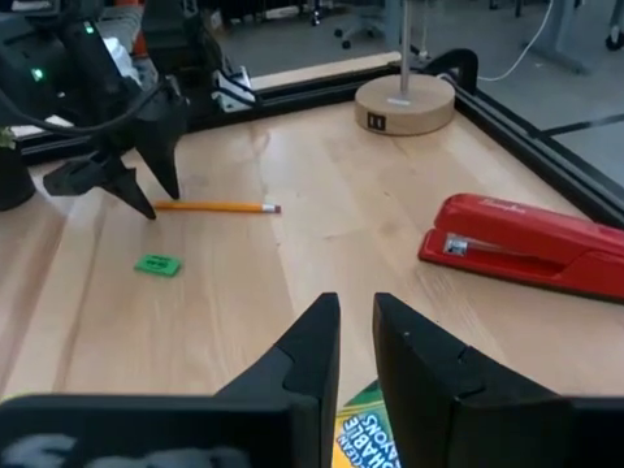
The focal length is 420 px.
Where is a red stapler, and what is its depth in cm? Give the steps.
Position in the image: (503, 239)
Opposite edges: (537, 285), (554, 212)
Apparent span = sqrt((554 - 537)^2 + (285 - 212)^2) = 75 px
Real span: about 6.0 cm
Depth = focal length * real span / apparent span = 420 * 6.0 / 75 = 33.6 cm
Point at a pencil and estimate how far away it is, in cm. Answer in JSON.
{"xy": [163, 206], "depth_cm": 49.9}
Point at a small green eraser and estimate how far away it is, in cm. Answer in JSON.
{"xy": [160, 265], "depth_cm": 41.7}
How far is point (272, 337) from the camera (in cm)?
34.2
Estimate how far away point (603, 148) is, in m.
1.963
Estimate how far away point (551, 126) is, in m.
2.156
